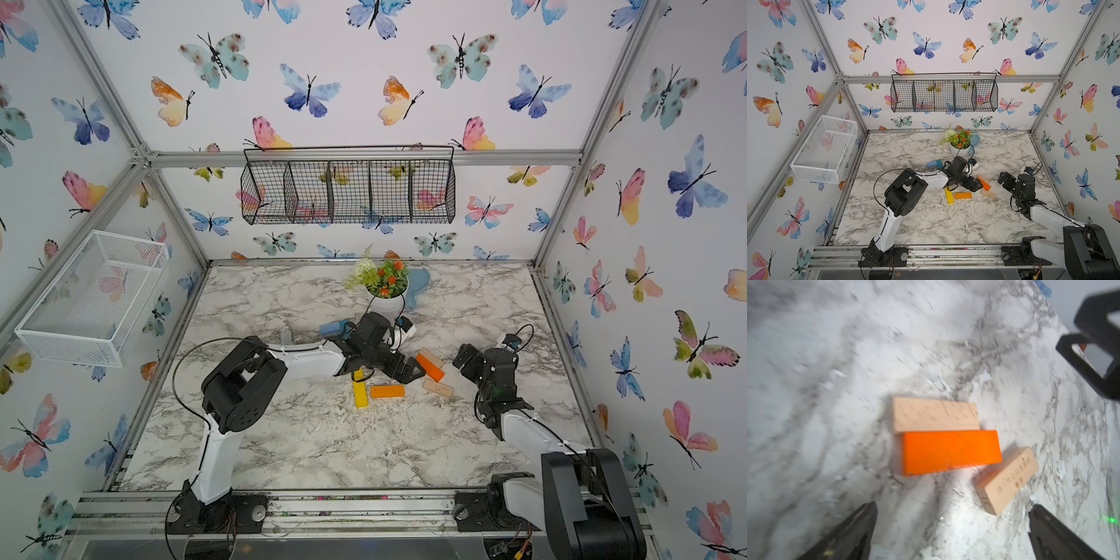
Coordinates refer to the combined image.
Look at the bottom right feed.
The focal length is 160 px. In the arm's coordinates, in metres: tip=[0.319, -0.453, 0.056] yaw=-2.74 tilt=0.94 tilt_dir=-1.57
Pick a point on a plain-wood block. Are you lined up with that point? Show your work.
Plain-wood block: pixel (934, 415)
Spot straight below the gripper: (927, 503)
Gap right in the image ≈ -0.003 m
Gap up in the image ≈ 0.063 m
Image right, in the arm's axes = (cos(yaw), sin(yaw)) = (cos(-2.74), sin(-2.74)) = (-0.920, -0.391)
Image up, in the arm's axes = (-sin(yaw), cos(yaw)) = (0.391, -0.920)
Move = gap right × image right + gap up × image up = -0.003 × (-0.920, -0.391) + 0.063 × (0.391, -0.920) = (0.027, -0.057) m
Goal = tip + move = (0.319, -0.453) + (0.027, -0.057) = (0.346, -0.510) m
Length of the move = √(0.027² + (-0.057)²) = 0.063 m
Lined up (within 0.02 m)? 0.063 ≥ 0.02, so no
